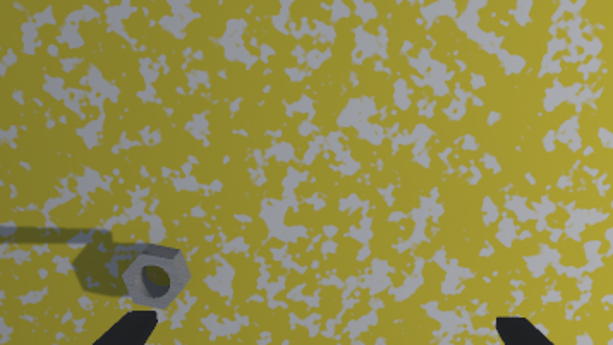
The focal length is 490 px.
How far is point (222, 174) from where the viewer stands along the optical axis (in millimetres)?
174

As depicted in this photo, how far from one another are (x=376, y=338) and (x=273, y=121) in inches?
3.55

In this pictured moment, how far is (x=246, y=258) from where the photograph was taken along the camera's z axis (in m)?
0.18

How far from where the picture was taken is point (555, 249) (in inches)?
6.83

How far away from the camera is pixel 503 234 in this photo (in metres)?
0.17

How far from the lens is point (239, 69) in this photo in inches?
6.54

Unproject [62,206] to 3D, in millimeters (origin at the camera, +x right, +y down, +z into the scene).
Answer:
(-88, 12, 179)

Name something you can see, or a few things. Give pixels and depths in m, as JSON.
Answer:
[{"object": "nut", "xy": [150, 289], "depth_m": 0.178}]

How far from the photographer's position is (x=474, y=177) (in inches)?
6.68

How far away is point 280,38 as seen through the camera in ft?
0.54

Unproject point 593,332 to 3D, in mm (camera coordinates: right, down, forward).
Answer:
(107, 59, 179)

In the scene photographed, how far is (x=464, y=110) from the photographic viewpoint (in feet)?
0.54
